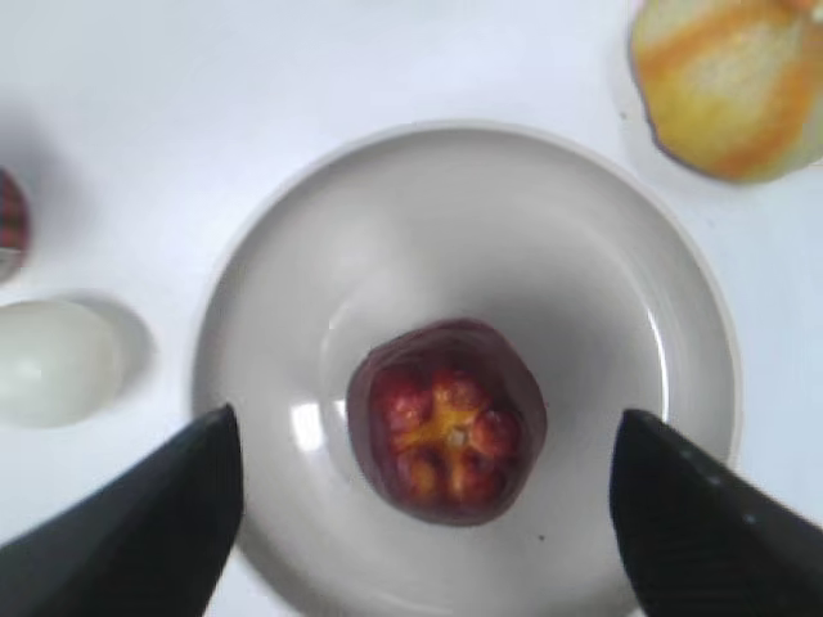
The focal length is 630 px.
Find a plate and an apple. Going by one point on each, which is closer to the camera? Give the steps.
Plate: at (669, 296), depth ~ 26.6 cm
Apple: at (446, 438), depth ~ 18.3 cm
Depths: 18.3 < 26.6
Answer: apple
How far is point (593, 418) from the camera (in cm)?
26.8
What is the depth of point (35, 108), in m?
0.257
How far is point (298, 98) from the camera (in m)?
0.264
